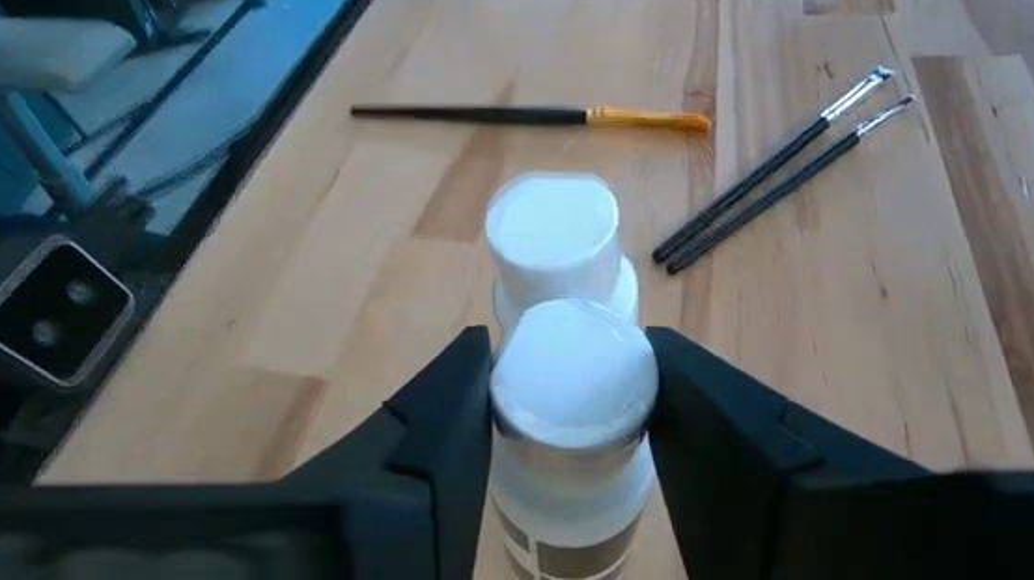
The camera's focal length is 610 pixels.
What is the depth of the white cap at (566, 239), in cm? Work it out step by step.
Actual size ≈ 2.4 cm
Edges: (490, 244), (617, 237)
Size in the image = √((617 − 490)² + (244 − 237)²) = 127 px
Distance from the camera = focal length × actual size ÷ size in the image = 610 × 2.4 ÷ 127 = 11.5 cm
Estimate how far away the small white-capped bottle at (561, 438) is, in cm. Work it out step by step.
Actual size ≈ 2.3 cm
Edges: (498, 438), (647, 440)
Size in the image = √((647 − 498)² + (440 − 438)²) = 149 px
Distance from the camera = focal length × actual size ÷ size in the image = 610 × 2.3 ÷ 149 = 9.4 cm
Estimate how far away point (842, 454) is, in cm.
6.1
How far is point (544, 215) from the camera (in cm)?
12.0
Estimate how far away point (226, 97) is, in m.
1.967
